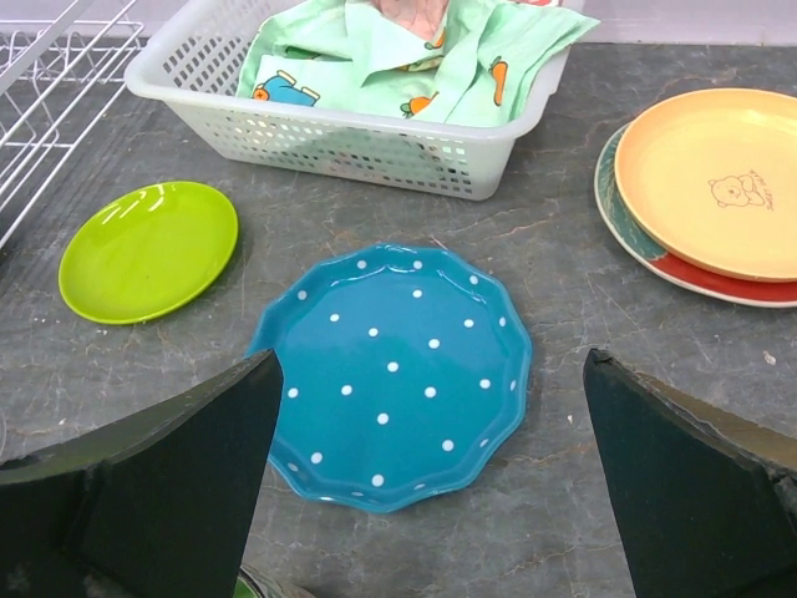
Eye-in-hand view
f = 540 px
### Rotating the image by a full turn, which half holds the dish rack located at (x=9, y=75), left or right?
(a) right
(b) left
(b)

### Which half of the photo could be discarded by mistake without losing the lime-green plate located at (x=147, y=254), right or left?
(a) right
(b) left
(a)

